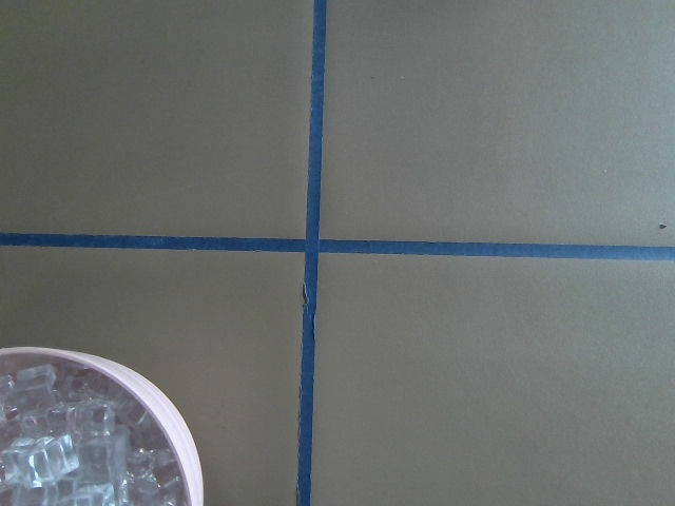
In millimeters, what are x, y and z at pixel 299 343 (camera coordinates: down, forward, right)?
(70, 373, -30)

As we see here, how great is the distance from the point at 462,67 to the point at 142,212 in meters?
0.28

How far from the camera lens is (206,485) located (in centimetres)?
36.9

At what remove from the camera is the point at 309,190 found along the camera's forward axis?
380 millimetres

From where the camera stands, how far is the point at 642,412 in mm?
359

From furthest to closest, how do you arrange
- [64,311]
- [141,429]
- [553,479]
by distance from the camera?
[64,311]
[553,479]
[141,429]

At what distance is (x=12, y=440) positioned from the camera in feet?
1.07

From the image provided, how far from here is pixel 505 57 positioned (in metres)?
0.38

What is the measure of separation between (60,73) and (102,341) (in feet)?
0.72

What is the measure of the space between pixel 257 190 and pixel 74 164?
0.15 metres

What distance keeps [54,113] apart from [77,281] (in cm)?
13.8

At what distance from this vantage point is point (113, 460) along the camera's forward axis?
1.035ft

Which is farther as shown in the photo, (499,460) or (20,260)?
(20,260)

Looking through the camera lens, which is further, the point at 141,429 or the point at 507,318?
the point at 507,318

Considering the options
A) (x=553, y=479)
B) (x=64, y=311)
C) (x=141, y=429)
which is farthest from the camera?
(x=64, y=311)

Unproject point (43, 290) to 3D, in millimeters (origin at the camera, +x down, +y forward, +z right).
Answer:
(31, 384, -233)

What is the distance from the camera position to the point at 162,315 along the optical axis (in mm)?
378

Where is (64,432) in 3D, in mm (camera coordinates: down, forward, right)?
(120, 321, -181)

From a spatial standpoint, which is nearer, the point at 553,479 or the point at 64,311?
the point at 553,479

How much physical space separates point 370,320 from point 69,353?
0.20 metres

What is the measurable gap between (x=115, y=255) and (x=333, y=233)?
0.17m

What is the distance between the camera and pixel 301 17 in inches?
15.28

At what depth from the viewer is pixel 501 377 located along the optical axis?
36.5 centimetres
